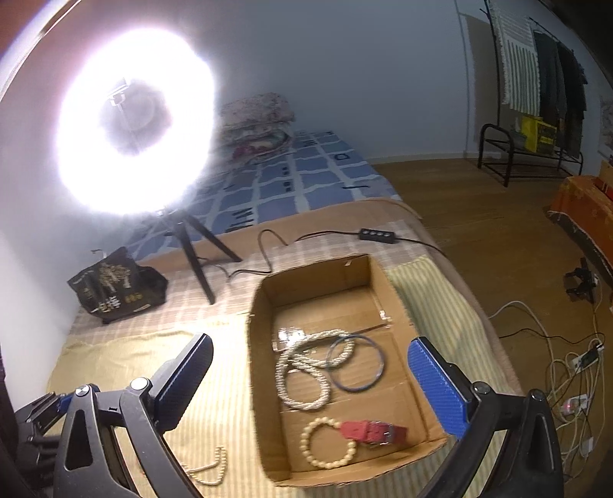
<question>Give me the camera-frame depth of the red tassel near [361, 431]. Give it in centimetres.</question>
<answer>16.6 cm</answer>
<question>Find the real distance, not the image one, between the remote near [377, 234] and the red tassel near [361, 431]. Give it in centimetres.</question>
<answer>34.9 cm</answer>
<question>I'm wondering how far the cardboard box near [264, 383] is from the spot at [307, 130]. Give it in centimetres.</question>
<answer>153.7 cm</answer>
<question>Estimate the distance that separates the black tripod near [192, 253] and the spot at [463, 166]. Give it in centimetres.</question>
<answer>185.4 cm</answer>
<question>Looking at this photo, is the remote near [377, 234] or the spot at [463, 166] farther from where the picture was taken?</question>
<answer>the spot at [463, 166]</answer>
